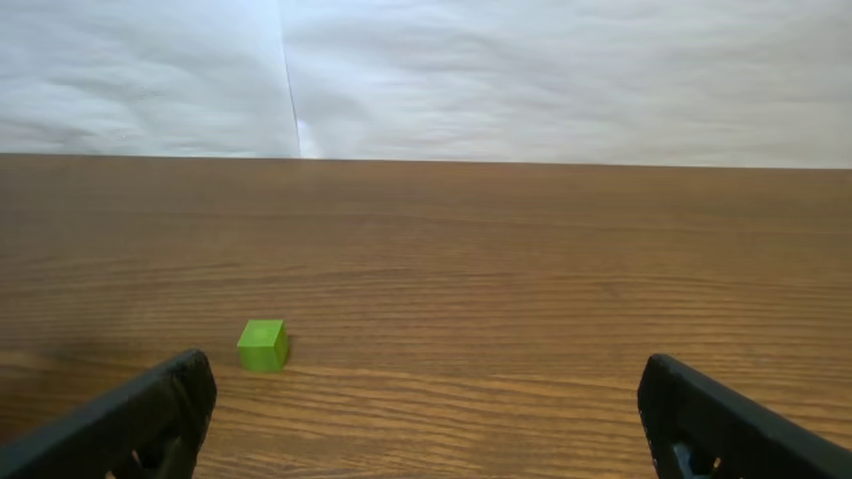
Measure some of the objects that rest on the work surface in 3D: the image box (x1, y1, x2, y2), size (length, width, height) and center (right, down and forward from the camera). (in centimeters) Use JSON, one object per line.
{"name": "green cube", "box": [237, 319, 289, 371], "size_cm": [3.0, 2.5, 2.4], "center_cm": [-11.8, 7.9, 31.9]}

